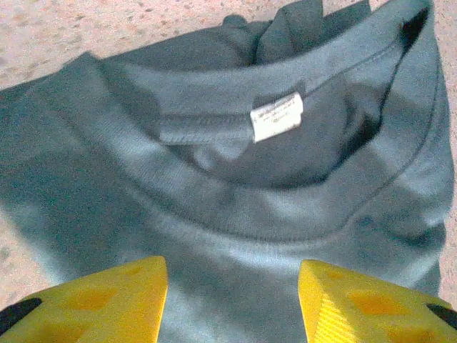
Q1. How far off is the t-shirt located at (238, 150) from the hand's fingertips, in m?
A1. 0.063 m

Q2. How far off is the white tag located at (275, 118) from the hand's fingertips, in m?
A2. 0.074 m

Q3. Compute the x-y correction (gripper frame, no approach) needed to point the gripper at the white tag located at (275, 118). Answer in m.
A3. right 0.020 m, up 0.035 m

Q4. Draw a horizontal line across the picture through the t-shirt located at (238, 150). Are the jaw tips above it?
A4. no

